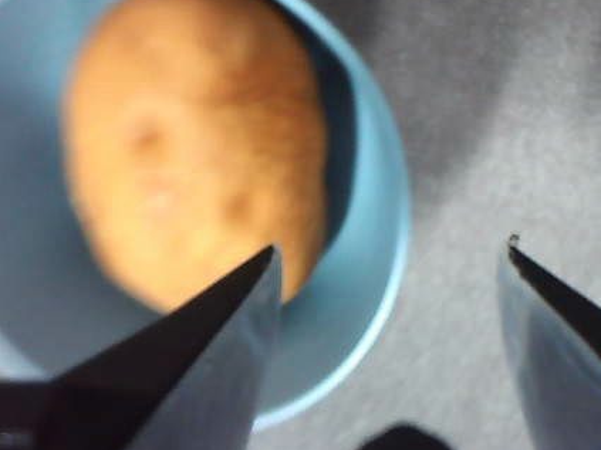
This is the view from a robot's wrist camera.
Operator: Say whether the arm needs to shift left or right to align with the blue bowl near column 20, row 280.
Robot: With respect to the fingers, the blue bowl near column 20, row 280 is located on the left.
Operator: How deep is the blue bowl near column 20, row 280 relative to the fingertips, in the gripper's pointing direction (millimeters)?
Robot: Projected onto the approach axis, the distance from the fingertips to the blue bowl near column 20, row 280 comes to 30 millimeters.
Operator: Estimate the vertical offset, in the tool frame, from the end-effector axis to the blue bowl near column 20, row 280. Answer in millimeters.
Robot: The TCP, moving up or down in the end effector's frame to center on the blue bowl near column 20, row 280, needs to go 24 millimeters down.
